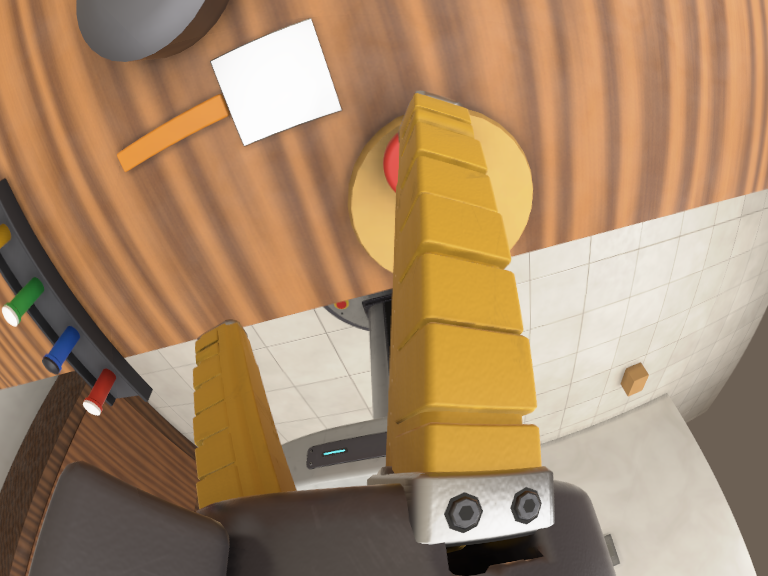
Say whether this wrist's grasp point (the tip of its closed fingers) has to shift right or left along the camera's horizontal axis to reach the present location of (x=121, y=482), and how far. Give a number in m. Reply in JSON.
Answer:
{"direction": "left", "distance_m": 0.024}

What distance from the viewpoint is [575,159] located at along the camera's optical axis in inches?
9.48

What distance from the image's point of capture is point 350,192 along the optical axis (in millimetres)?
240

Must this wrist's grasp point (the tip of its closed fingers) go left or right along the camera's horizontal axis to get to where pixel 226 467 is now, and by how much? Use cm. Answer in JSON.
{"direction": "left", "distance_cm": 3.9}

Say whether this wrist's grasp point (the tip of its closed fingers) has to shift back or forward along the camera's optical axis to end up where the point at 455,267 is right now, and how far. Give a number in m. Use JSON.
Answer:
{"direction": "back", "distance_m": 0.088}

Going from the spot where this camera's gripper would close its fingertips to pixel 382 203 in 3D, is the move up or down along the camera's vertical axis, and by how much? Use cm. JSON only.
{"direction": "up", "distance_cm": 6.2}

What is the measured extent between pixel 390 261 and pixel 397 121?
0.11 metres

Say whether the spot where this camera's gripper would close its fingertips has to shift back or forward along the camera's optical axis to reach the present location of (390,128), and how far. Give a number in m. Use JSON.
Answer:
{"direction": "forward", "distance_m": 0.073}

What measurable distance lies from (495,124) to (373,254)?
0.13 metres

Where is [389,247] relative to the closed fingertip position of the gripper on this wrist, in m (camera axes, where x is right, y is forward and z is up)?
(0.009, 0.123, 0.033)

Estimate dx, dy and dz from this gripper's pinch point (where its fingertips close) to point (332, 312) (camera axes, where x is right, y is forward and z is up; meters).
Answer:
(-0.160, 0.963, -0.076)

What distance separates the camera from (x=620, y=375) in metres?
1.90

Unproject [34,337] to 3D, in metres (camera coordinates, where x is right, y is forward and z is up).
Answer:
(-0.499, 0.316, -0.071)

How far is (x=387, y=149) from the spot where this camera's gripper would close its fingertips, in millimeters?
100

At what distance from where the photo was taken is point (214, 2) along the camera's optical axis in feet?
0.47

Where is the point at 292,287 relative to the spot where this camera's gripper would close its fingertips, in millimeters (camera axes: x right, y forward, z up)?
(-75, 156, 2)

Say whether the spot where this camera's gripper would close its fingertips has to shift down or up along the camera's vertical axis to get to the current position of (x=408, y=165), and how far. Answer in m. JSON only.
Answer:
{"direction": "up", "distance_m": 0.029}

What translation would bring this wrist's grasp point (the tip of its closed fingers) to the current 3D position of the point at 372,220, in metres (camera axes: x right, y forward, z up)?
(-0.004, 0.109, 0.051)

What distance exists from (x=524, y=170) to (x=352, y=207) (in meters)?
0.13

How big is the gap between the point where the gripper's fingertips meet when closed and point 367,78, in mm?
154
